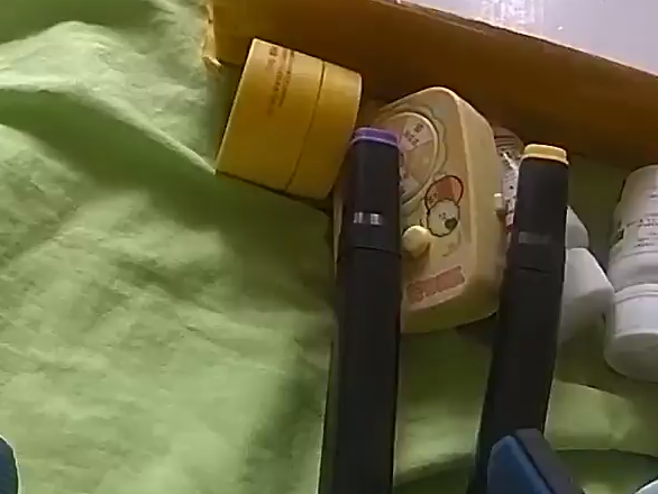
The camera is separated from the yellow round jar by 7.0 inches.
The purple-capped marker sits 5.5 inches from the camera.
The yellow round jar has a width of 1.2 inches.
